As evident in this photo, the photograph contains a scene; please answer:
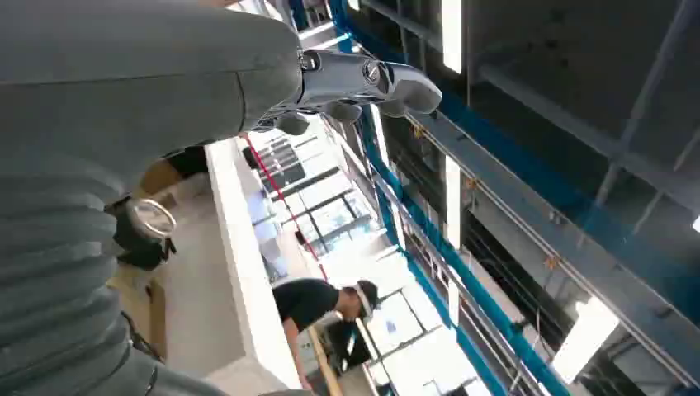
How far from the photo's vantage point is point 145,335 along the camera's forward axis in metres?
0.732
